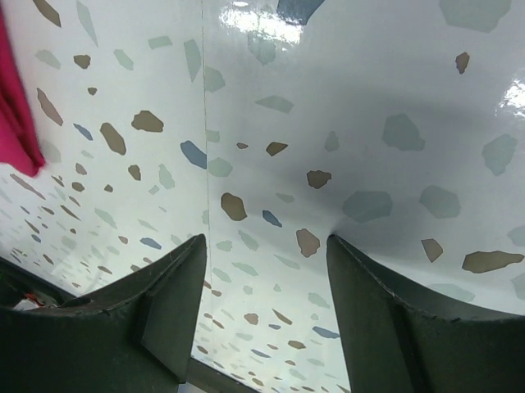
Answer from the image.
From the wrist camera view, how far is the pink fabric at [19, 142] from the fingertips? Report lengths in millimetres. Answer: 163 millimetres
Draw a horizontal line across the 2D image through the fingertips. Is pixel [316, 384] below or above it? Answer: below
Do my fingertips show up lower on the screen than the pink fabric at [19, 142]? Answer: yes
